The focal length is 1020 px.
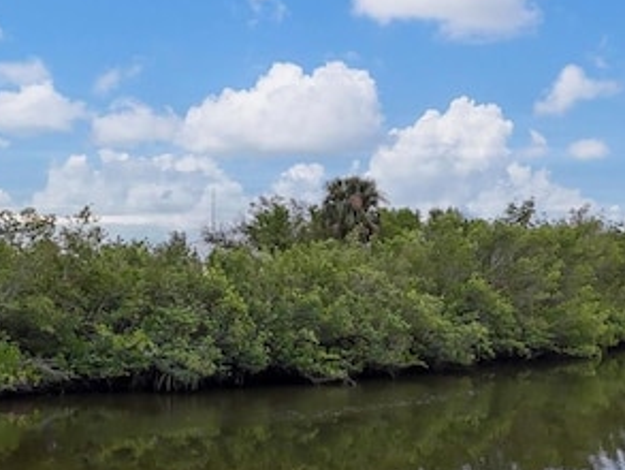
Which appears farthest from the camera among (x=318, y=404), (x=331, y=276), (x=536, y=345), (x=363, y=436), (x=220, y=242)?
(x=220, y=242)

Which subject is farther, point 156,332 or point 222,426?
point 156,332

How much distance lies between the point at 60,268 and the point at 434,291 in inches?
616

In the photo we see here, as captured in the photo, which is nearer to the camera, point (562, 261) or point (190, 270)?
point (190, 270)

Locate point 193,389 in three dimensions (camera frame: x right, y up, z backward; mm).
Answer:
(-3890, -5073, -33589)

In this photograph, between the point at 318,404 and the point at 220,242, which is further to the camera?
the point at 220,242

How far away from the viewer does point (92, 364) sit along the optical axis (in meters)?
32.1

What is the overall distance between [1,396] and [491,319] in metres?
20.0

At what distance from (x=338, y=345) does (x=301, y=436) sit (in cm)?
1145

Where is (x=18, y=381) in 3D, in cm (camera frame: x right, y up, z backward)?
(-850, -426, -3019)

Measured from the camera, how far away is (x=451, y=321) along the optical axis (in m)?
39.7

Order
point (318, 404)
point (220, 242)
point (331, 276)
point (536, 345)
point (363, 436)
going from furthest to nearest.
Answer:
point (220, 242) → point (536, 345) → point (331, 276) → point (318, 404) → point (363, 436)

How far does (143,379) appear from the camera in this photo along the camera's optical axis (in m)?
33.2

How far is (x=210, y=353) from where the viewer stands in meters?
32.5

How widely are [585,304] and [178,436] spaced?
26.1 m

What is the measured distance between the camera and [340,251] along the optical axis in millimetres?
40906

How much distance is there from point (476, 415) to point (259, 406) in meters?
6.44

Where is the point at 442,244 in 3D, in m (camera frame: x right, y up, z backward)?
(5.42, -0.41, -42.40)

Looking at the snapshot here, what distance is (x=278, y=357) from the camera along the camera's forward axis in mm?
34480

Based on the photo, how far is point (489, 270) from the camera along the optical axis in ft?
145

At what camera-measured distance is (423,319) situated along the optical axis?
123 feet

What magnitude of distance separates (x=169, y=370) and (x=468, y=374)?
523 inches

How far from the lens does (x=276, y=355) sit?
34523 millimetres
